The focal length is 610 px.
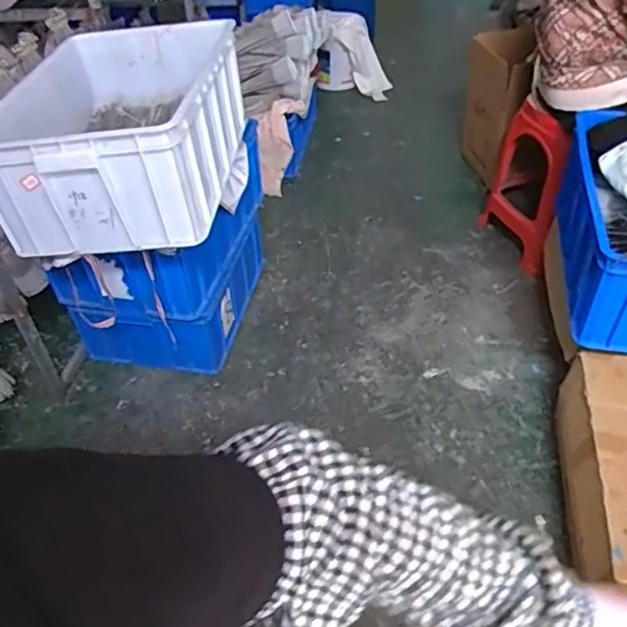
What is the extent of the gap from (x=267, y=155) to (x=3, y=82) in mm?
962

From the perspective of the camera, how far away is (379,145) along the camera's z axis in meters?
2.314

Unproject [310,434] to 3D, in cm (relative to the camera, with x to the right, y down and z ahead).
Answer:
(-0.2, 8.2, 41.4)

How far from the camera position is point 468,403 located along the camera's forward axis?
1.512 metres

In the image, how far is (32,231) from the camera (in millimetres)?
1097

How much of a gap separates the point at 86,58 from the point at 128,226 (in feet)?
1.682

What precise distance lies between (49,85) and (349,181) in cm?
121.5

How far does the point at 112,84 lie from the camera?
1.388 meters

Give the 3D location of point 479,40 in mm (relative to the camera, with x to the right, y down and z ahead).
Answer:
(554, -914, 2104)

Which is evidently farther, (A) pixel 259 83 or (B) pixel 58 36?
(A) pixel 259 83

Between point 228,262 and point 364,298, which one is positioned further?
point 364,298

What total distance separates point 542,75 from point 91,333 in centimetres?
129.7

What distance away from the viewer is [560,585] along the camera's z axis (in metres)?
0.436

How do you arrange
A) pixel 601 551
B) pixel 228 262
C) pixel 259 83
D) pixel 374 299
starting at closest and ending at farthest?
pixel 601 551
pixel 228 262
pixel 374 299
pixel 259 83

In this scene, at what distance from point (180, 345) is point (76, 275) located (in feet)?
0.971

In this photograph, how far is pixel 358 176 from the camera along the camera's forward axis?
221.5 cm

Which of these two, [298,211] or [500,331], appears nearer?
[500,331]

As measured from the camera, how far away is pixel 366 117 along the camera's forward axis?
244.2cm

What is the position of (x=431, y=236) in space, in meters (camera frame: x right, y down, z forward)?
(0.372, -0.243, 1.965)

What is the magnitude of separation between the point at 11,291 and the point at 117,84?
52.6 centimetres

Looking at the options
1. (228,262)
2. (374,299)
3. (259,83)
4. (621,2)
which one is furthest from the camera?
(259,83)

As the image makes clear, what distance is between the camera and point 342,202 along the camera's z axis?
2109 mm

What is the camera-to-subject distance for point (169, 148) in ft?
3.266
